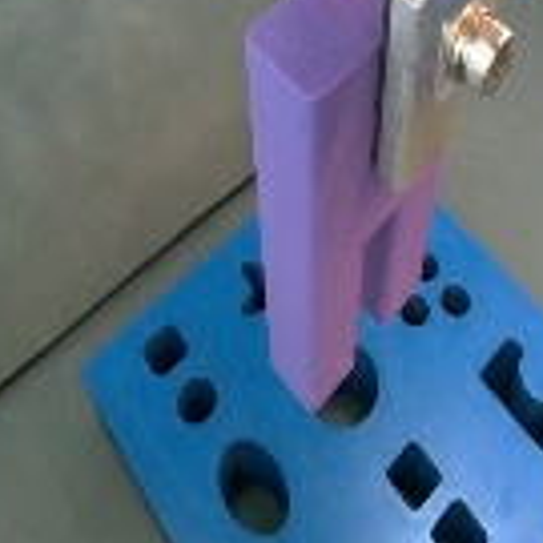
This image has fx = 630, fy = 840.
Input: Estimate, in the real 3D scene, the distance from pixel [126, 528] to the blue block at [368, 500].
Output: About 0.150m
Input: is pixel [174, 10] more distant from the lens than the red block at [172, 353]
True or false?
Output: I don't see the red block anywhere in the frame.
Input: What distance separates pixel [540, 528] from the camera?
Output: About 0.320m
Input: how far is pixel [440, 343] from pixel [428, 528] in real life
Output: About 0.085m
